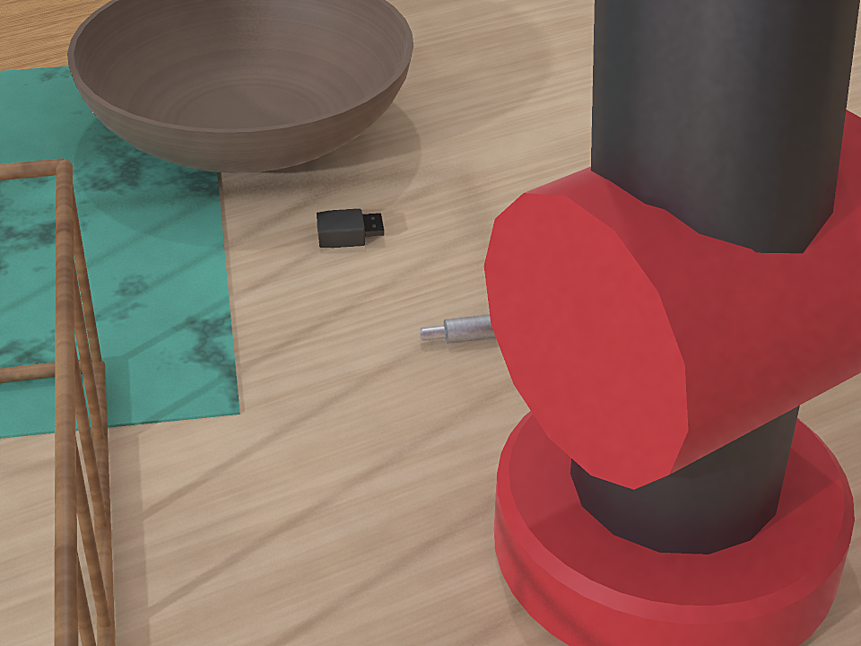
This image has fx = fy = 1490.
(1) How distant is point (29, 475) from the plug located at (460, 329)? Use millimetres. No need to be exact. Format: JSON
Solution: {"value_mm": 181}
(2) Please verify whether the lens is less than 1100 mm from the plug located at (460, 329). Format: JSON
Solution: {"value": true}
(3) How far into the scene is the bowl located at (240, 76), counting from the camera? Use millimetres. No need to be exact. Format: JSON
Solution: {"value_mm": 785}
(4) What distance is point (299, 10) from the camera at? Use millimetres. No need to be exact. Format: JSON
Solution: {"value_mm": 791}
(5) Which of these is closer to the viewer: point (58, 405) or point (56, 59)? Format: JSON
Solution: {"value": "point (58, 405)"}
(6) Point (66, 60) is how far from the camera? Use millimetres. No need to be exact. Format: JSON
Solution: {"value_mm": 2565}
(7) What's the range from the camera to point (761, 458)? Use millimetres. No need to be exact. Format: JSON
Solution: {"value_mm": 465}
